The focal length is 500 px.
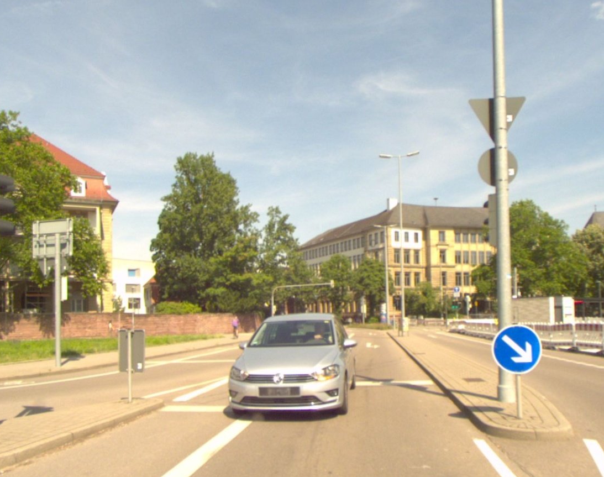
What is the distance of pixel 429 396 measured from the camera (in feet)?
30.2

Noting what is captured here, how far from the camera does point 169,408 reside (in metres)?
8.86

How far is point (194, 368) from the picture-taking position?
17271 millimetres

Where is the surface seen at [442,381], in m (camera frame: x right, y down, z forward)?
(2.89, 2.99, 10.27)

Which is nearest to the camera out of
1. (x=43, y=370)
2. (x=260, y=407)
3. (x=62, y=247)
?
(x=260, y=407)

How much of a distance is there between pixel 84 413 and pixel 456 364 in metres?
9.58

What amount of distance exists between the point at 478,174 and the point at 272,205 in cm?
5592

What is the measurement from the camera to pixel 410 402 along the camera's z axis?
28.1 ft

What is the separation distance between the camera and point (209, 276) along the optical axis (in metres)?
57.1

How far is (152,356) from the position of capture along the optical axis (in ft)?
71.8

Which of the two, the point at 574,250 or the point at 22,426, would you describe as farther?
the point at 574,250

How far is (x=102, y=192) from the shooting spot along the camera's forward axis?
5841 centimetres

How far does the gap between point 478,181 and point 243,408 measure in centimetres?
483

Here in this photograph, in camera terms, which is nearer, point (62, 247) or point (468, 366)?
point (468, 366)

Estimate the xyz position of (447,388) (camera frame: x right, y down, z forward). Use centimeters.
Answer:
(278, 288, 948)

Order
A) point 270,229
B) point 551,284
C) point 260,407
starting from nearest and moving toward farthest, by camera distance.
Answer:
point 260,407, point 270,229, point 551,284

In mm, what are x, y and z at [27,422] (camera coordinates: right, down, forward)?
(-4627, 3077, 7931)

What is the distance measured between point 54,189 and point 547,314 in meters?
40.1

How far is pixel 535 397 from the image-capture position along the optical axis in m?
8.05

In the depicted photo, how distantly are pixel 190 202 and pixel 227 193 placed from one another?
7.65 metres

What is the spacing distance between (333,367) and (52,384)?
961cm

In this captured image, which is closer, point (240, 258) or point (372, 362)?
point (372, 362)

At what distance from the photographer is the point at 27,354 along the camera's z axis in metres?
20.3
